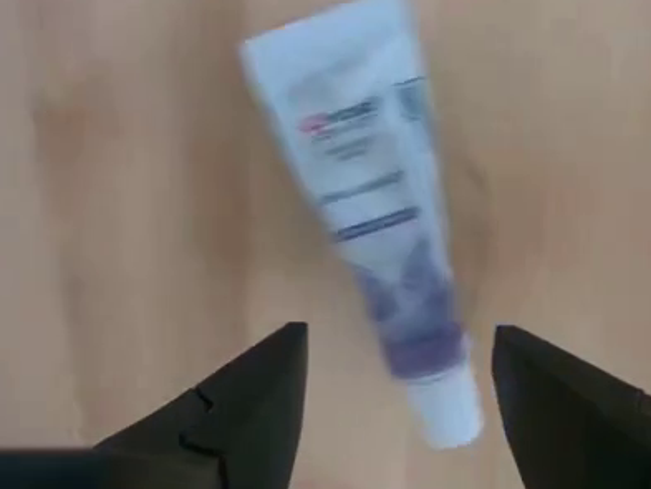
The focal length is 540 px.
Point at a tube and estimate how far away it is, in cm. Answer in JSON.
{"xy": [333, 67], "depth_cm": 11.8}
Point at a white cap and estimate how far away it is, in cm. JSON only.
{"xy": [443, 395], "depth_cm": 12.2}
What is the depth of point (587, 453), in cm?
7.1
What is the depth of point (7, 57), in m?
0.123
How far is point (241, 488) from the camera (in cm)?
6.5
